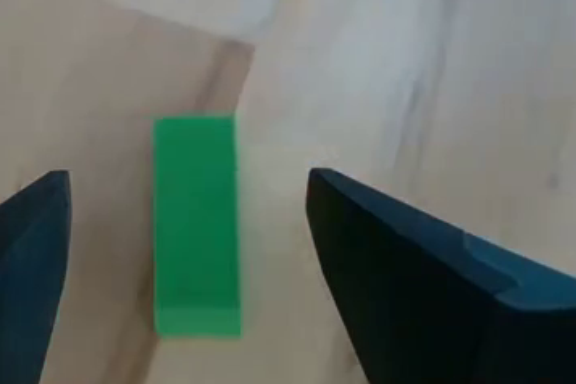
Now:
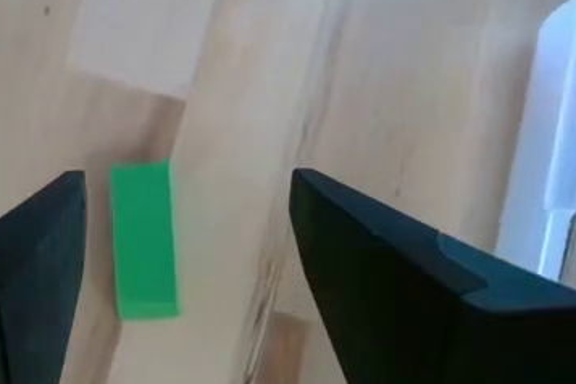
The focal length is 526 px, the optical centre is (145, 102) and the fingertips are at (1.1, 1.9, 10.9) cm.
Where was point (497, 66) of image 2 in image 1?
out of view
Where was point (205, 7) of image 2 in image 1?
out of view
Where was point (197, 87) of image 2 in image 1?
[271, 31]
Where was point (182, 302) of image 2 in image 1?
[245, 313]
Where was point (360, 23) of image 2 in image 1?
out of view
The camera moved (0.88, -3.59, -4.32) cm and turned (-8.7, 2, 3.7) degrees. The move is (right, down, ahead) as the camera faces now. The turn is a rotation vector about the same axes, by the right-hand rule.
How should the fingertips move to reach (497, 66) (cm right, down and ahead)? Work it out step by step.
Same point in image 1: out of view, so can't triangulate
Estimated depth ≈ 16.9 cm
Right of the camera = (x - centre x) · depth / focal length = (497 - 145) · 16.9 / 526 = 11.3 cm
Down from the camera = (y - centre y) · depth / focal length = (66 - 102) · 16.9 / 526 = -1.2 cm
From the fingertips = (right, down, depth) - fingertips = (11.3, -1.2, 16.9) - (1.1, 1.9, 10.9) = (10.2, -3.1, 6.0) cm
Between the fingers? no
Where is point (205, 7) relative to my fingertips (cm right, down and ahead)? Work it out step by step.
Same point in image 1: out of view, so can't triangulate
Estimated depth ≈ 17.8 cm
Right of the camera = (x - centre x) · depth / focal length = (205 - 145) · 17.8 / 526 = 2.0 cm
Down from the camera = (y - centre y) · depth / focal length = (7 - 102) · 17.8 / 526 = -3.2 cm
From the fingertips = (right, down, depth) - fingertips = (2.0, -3.2, 17.8) - (1.1, 1.9, 10.9) = (0.9, -5.1, 6.9) cm
Between the fingers? no
